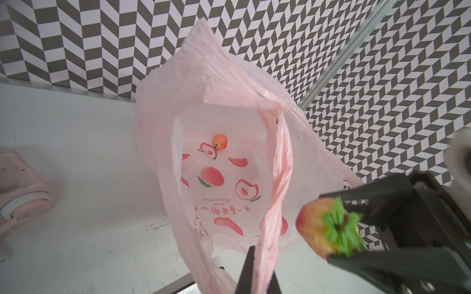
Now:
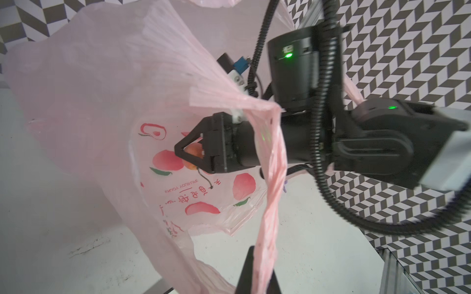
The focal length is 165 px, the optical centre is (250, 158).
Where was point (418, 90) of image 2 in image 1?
[436, 134]
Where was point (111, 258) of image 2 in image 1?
[172, 237]
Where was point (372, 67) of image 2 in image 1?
[392, 109]
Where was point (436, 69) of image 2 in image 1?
[453, 117]
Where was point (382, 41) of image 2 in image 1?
[402, 89]
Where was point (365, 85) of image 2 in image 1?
[386, 124]
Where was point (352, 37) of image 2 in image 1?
[375, 82]
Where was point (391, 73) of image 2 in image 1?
[411, 116]
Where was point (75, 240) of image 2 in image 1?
[150, 218]
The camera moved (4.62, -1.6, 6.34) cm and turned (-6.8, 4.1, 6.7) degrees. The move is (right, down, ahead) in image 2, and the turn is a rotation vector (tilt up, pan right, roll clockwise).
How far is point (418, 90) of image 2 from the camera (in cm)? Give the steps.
In image 1: (436, 134)
Lens distortion: small
Corrected for the turn = (436, 134) rotated by (6.8, -4.1, -6.7) degrees = (411, 96)
Shift in x = 411 - 418 = -7 px, too small to triangulate
Estimated depth: about 44.2 cm
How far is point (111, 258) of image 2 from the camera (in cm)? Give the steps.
In image 1: (172, 237)
Lens distortion: small, but non-square pixels can throw off triangulation
Estimated depth: about 21.6 cm
